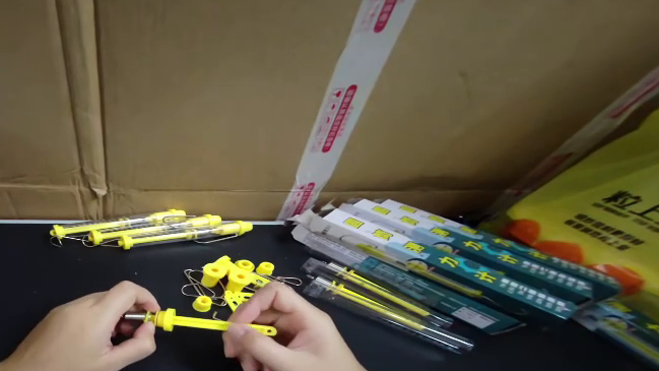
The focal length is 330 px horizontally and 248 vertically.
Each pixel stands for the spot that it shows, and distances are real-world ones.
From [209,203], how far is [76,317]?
28.0 cm

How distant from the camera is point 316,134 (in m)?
0.426

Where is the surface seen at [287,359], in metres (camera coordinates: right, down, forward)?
(-0.014, 0.139, 0.197)

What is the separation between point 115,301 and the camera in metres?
0.174

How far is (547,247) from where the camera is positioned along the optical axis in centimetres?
53.2

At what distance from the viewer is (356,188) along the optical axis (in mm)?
507

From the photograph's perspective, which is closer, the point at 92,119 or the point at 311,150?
the point at 92,119

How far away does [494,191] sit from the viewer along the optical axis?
24.68 inches

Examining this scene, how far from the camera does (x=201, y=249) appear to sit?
37.0 centimetres

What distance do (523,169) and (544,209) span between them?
8.7cm

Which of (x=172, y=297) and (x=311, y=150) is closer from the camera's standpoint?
(x=172, y=297)

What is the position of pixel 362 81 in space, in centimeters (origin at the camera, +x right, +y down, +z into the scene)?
(2.0, -12.2, 41.3)

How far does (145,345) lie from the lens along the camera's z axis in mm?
177

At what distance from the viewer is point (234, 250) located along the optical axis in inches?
15.34

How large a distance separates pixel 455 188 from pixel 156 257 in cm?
41.8

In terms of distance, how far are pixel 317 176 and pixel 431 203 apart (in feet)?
0.639

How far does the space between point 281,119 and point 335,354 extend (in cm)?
30.0

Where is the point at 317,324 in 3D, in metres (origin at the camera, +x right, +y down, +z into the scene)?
(0.001, 0.116, 0.222)

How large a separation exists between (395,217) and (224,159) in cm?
21.3

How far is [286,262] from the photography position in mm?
392
